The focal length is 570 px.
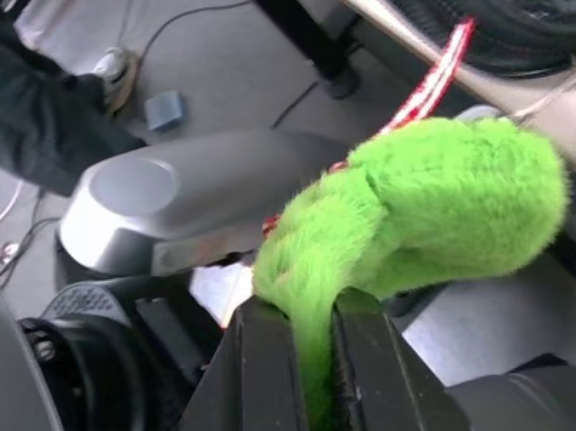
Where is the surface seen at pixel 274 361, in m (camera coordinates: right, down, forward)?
(-0.002, 0.018, 0.071)

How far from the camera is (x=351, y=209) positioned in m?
0.086

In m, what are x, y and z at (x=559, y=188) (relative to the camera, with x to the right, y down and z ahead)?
(0.049, -0.005, 0.106)

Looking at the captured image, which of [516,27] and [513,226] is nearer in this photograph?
[513,226]

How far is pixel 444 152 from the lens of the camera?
93 millimetres

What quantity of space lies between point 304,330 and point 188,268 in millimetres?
301

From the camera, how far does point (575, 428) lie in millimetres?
298

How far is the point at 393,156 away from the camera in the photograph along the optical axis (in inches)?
3.60

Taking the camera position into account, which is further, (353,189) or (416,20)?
(416,20)

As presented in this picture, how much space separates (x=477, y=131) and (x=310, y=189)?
0.030 m

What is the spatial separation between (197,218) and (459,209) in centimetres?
28.1

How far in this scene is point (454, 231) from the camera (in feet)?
0.313

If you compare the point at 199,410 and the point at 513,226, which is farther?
the point at 513,226

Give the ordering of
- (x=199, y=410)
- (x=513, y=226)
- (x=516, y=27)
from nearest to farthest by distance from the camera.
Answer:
(x=199, y=410)
(x=513, y=226)
(x=516, y=27)

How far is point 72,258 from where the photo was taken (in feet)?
1.102

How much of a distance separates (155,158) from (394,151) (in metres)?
0.291

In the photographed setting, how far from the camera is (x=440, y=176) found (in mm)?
91

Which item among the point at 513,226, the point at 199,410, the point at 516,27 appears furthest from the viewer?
the point at 516,27

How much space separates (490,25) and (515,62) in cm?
1.3

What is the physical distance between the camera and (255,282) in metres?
0.087

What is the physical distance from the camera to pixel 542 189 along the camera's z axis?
0.099m

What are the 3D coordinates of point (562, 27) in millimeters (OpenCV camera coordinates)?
(70, -48, 153)
